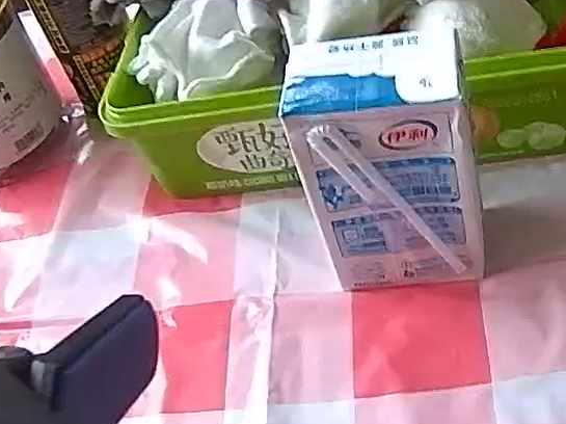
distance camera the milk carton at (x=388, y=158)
Around 27.6 cm
